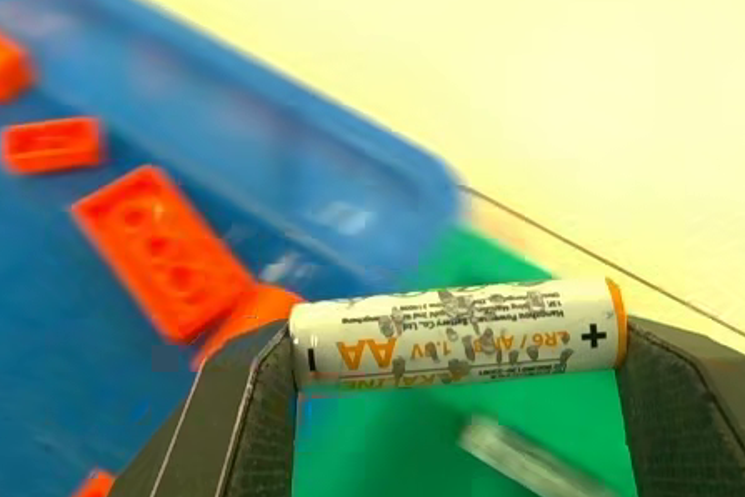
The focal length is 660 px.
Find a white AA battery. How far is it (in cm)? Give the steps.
Location: (457, 336)
Edge pixels: (295, 347), (626, 322)
Size in the image = √((626 - 295)² + (347 - 322)²) = 332 px
Real size ≈ 4.7 cm
Depth = focal length × real size / size in the image = 660 × 4.7 / 332 = 9.3 cm
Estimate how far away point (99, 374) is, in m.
0.20
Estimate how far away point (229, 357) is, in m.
0.08
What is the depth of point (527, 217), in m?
0.23
